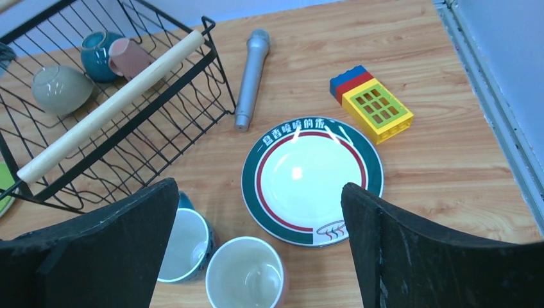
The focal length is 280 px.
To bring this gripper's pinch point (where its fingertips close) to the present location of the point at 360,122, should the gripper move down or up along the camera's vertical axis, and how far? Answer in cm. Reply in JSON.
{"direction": "up", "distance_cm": 6.6}

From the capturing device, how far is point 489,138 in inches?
15.97

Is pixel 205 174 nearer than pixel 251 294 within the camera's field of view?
No

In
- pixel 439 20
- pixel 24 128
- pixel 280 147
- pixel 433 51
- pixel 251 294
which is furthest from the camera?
pixel 24 128

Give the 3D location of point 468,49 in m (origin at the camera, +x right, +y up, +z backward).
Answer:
(0.372, 0.192, -0.508)

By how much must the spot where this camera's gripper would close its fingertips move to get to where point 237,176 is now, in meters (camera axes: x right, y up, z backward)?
(-0.046, -0.022, -0.307)

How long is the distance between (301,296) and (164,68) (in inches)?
12.96

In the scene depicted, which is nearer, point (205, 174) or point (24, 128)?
point (205, 174)

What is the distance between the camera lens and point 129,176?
0.481 meters

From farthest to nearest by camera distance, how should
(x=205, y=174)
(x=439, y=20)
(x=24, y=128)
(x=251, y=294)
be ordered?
1. (x=24, y=128)
2. (x=439, y=20)
3. (x=205, y=174)
4. (x=251, y=294)

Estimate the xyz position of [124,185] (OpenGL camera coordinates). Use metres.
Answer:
(-0.255, -0.059, -0.483)

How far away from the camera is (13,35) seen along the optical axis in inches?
21.24

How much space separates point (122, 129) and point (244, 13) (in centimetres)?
46.9

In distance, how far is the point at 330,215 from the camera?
0.377 m

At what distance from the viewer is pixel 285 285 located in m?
0.291

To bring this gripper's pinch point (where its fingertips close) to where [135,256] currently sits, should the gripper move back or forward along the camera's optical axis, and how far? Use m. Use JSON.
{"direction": "back", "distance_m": 0.046}

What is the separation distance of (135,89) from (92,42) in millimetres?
386

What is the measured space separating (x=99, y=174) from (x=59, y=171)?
99 millimetres

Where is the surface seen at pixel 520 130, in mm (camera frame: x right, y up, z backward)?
(413, 36, -448)

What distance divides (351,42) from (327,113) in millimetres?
188

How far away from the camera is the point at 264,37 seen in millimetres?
559

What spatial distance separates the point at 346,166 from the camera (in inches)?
16.08

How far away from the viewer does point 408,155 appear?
41.7cm

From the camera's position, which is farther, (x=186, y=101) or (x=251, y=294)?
(x=186, y=101)

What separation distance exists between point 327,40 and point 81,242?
590 mm

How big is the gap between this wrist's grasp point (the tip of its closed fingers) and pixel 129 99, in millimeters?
237

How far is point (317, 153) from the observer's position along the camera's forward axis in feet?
1.408
